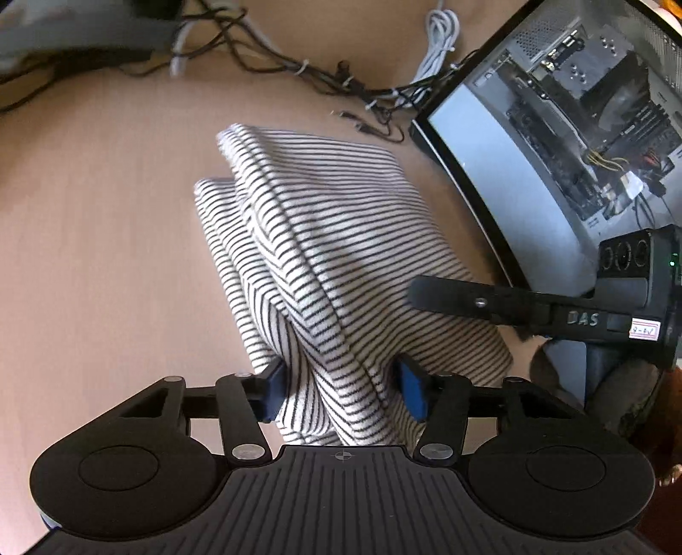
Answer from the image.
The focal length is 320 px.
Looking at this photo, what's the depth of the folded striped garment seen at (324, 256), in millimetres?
139
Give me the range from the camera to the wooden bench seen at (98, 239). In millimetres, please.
140
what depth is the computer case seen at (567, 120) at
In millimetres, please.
263
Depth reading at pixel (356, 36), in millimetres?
328
